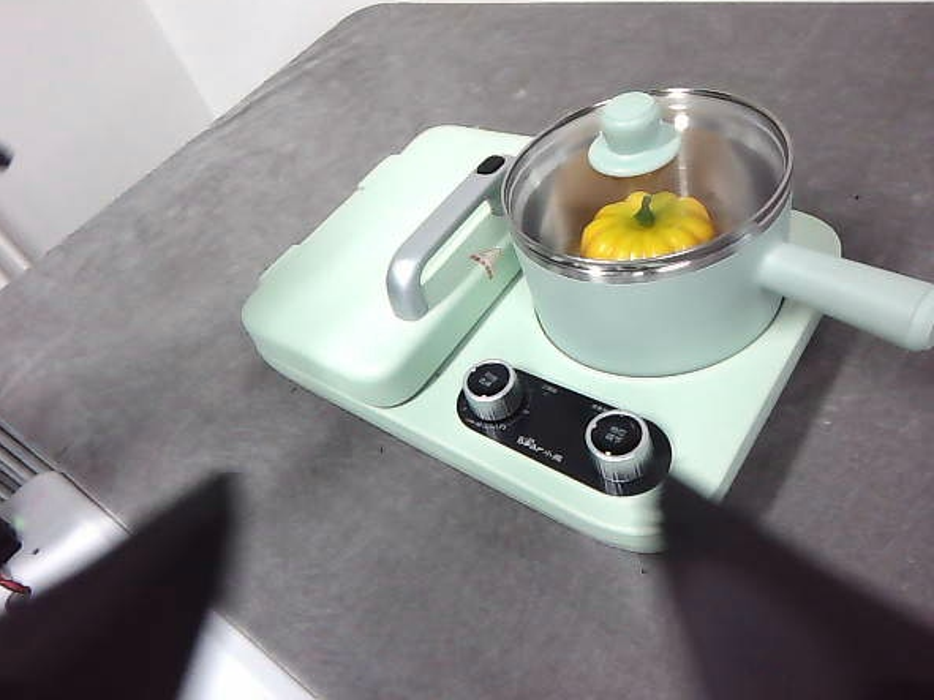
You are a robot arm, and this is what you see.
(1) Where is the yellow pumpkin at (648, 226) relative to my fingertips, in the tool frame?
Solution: right by 0.125 meters, down by 0.032 meters, forward by 0.315 meters
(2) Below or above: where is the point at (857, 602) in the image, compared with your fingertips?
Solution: below
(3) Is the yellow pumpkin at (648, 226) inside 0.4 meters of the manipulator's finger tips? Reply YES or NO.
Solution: YES
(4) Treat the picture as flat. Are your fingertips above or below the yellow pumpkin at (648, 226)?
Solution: below
